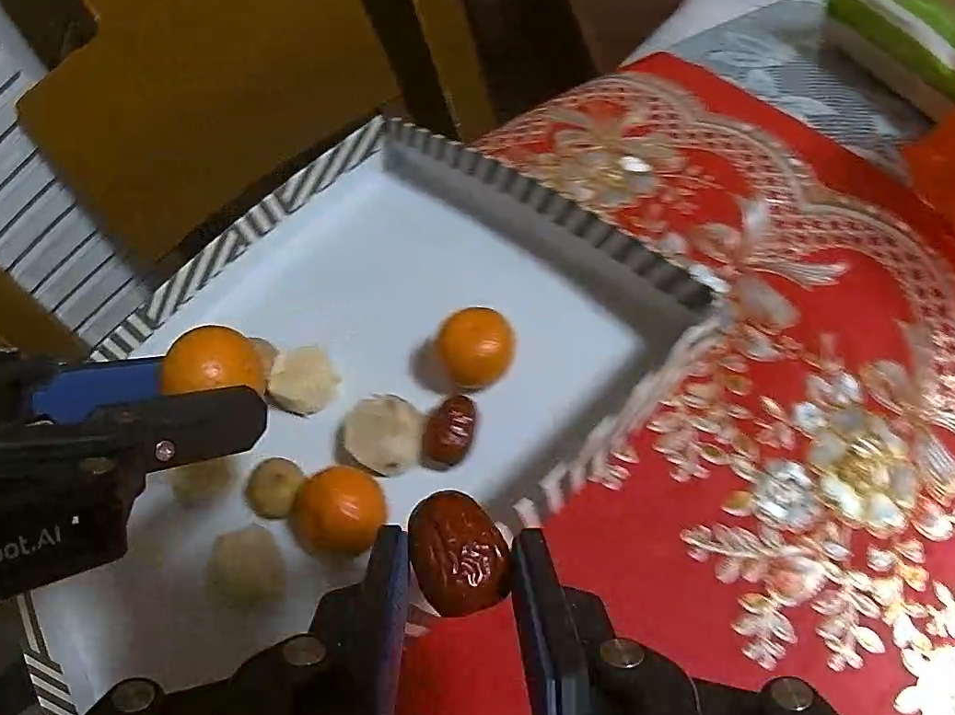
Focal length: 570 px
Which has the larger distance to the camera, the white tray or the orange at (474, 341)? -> The white tray
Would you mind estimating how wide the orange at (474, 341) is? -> 3.0cm
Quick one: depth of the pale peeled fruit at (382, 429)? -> 21.7cm
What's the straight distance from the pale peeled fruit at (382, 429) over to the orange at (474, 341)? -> 4.9cm
